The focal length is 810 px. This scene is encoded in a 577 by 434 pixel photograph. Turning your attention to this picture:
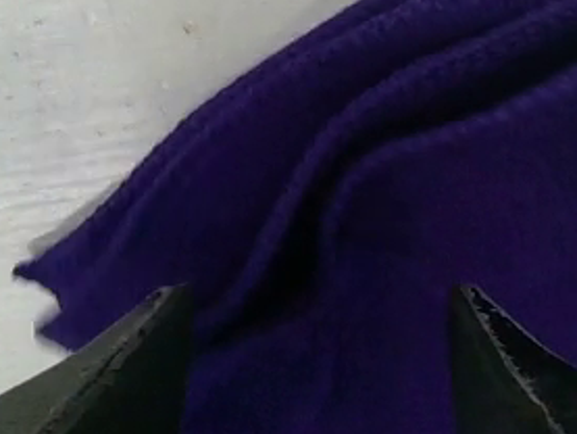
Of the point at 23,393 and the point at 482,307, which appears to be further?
the point at 482,307

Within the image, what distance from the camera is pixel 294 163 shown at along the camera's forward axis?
17.6cm

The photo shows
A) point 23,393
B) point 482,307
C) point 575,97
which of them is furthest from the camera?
point 575,97

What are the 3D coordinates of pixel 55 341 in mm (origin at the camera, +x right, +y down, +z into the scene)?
(-55, 29, 202)

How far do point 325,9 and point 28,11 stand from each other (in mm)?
62

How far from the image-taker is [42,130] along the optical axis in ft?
0.593

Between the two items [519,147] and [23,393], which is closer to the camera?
[23,393]

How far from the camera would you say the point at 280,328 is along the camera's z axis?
18.5 centimetres

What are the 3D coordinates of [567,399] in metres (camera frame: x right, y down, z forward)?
(0.031, 0.021, 0.090)

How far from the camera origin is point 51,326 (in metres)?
0.200

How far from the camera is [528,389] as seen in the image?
94mm

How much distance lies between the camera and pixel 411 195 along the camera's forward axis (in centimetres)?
17.2

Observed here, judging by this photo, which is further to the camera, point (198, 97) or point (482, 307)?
point (198, 97)

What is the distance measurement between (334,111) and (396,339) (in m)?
0.055

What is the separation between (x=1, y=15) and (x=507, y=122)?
10.7 centimetres

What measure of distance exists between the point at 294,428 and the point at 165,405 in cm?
7.0

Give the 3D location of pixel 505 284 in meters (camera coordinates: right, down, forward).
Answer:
(0.049, 0.015, 0.181)

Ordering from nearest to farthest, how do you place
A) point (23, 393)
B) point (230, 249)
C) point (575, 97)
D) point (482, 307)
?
point (23, 393)
point (482, 307)
point (575, 97)
point (230, 249)

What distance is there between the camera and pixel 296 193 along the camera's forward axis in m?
0.175

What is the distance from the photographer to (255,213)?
180mm

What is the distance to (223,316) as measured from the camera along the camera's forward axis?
0.185 m

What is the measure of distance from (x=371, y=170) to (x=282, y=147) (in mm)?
20
